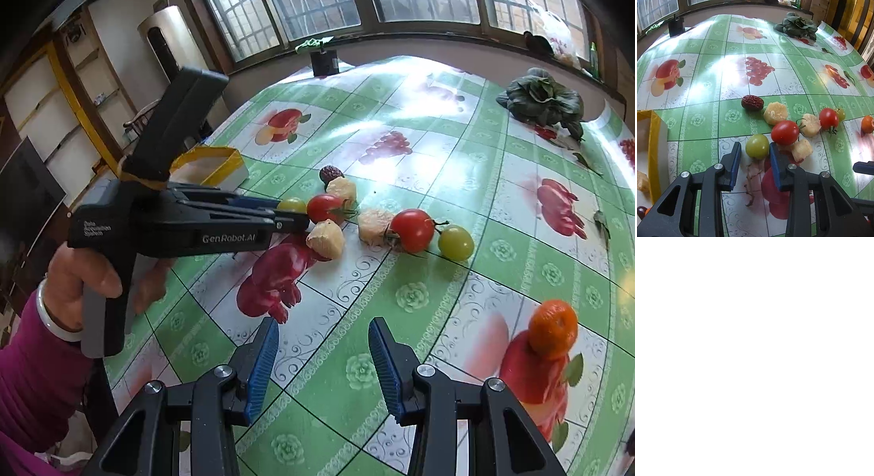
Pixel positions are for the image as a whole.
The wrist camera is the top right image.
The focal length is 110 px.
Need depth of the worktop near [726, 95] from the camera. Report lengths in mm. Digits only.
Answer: 166
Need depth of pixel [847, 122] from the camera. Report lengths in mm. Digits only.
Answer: 155
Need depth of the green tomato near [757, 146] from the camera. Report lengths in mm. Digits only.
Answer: 110
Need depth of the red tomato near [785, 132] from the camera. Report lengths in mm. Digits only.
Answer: 113
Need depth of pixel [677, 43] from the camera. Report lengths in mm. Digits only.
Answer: 184
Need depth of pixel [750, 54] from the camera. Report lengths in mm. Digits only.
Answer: 227
